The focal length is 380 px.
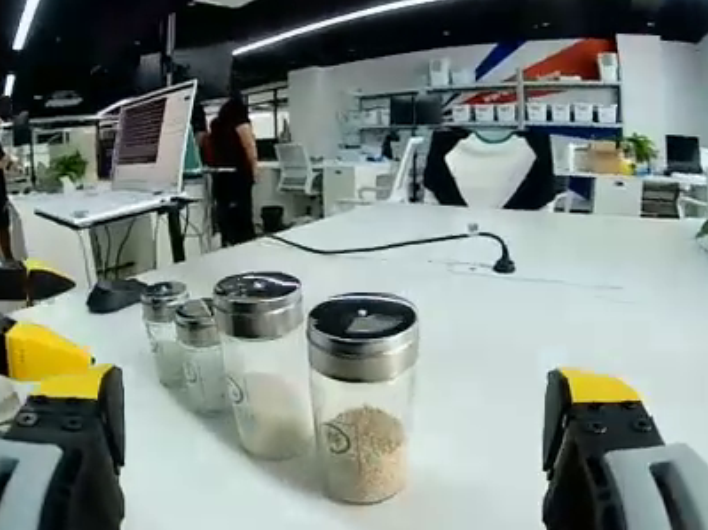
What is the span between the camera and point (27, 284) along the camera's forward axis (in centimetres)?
19.3

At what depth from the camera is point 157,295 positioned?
283 millimetres

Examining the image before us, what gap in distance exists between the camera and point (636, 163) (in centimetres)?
224.5

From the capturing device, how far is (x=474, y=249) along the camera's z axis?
70.3 centimetres

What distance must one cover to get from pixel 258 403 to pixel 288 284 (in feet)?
0.251

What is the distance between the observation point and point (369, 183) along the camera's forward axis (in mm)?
3666

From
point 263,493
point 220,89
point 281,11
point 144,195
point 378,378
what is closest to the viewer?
point 378,378

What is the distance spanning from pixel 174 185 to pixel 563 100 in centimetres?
502.7

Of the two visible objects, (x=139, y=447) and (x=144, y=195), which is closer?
(x=139, y=447)

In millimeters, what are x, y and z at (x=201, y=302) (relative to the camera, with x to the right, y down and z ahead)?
(-115, 31, 269)

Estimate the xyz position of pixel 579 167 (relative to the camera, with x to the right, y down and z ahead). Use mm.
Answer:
(1817, -705, 2530)

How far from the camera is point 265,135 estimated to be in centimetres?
597.6

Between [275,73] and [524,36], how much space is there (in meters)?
4.088

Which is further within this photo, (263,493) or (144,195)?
(144,195)

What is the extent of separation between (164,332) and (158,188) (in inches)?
21.71

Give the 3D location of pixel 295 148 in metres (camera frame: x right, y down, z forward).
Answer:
(-0.618, -1.231, 3.781)

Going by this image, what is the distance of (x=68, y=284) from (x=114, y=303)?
0.827 feet

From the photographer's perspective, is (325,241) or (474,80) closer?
(325,241)

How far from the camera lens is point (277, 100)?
18.803ft

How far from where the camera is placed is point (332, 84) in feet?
18.646

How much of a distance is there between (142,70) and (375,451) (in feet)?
7.484

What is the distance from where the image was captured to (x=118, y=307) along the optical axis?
1.455 feet

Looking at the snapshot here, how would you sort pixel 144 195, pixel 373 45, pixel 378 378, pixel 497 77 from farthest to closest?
pixel 373 45 → pixel 497 77 → pixel 144 195 → pixel 378 378
